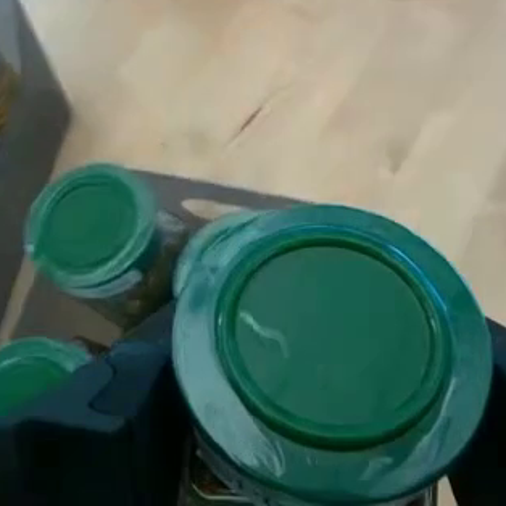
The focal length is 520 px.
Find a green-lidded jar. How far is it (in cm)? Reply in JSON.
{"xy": [331, 337], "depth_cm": 7.1}
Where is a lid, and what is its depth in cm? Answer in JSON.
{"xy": [91, 224], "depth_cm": 16.7}
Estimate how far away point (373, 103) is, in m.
0.306
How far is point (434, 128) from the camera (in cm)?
29.6
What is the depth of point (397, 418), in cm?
6.5
